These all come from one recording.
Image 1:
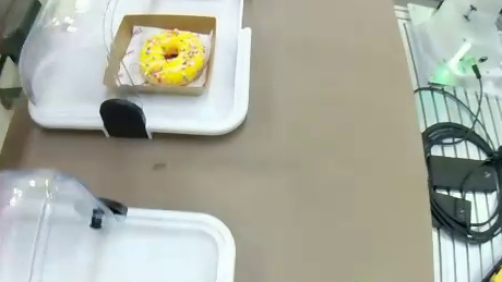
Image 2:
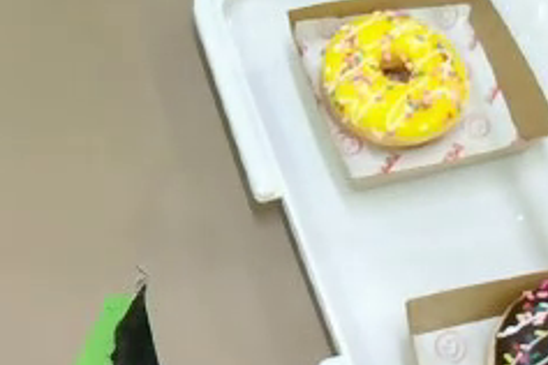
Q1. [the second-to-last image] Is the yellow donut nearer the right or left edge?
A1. left

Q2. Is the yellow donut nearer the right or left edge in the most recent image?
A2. right

